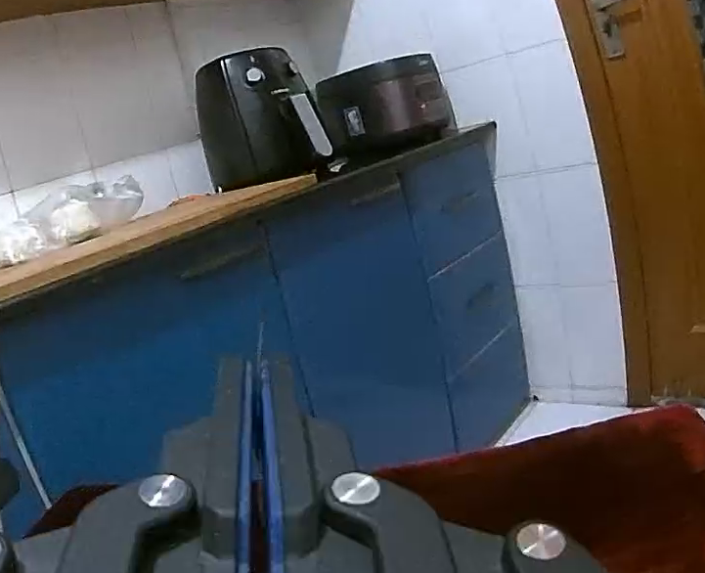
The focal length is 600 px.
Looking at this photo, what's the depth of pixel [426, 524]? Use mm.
78 mm
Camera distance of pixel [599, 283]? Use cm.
143.6 cm
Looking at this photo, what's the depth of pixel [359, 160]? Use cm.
125.6 cm
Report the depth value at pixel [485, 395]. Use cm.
146.8 cm
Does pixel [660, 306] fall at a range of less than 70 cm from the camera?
no
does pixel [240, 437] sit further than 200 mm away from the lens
no
